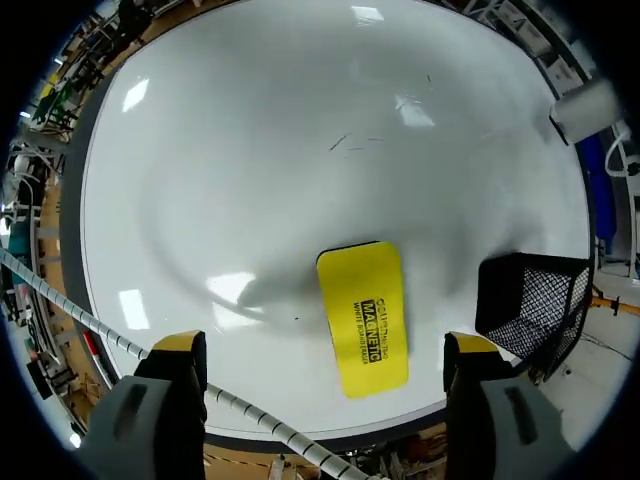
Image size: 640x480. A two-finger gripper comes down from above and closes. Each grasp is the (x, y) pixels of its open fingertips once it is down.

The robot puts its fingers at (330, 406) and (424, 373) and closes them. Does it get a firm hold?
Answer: No

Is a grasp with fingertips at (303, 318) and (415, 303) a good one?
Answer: Yes

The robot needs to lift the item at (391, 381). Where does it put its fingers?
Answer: [[314, 330], [408, 309]]

